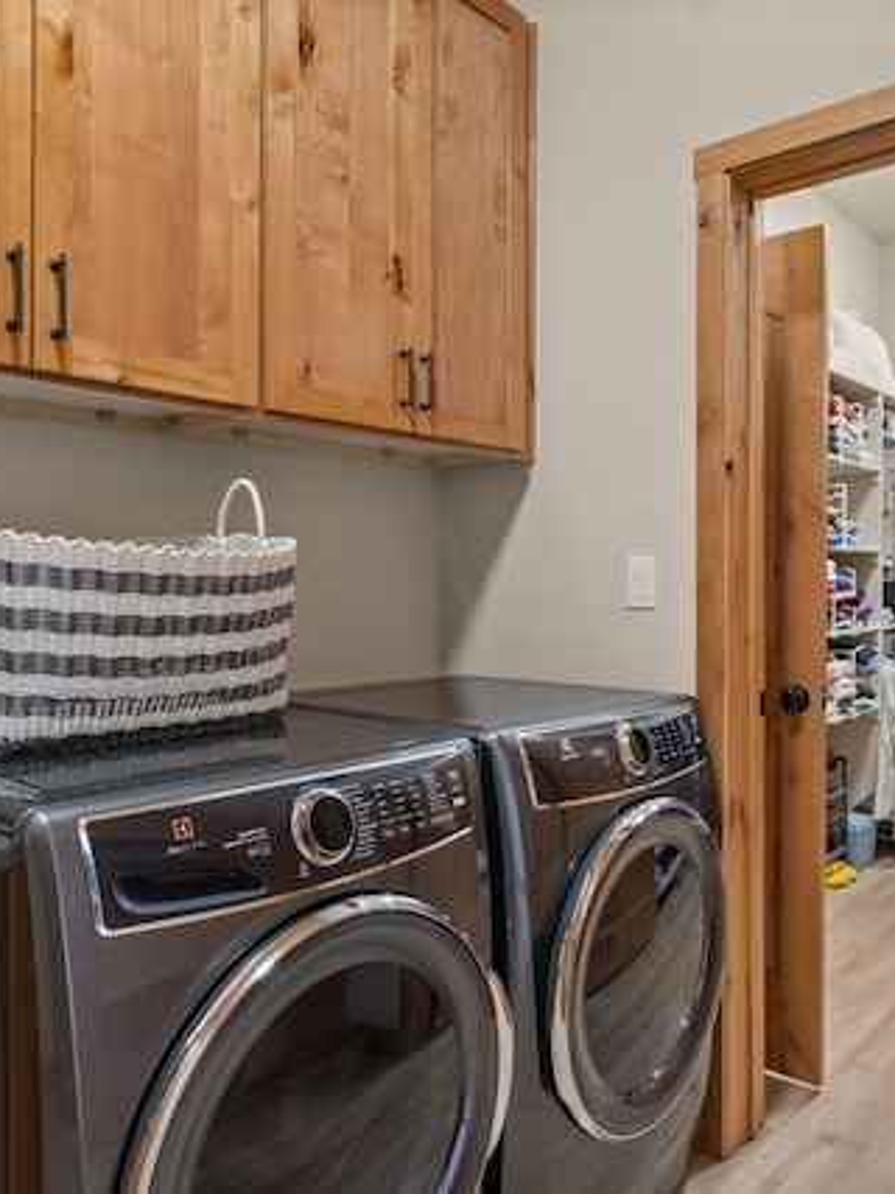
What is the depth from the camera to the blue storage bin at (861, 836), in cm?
395.9
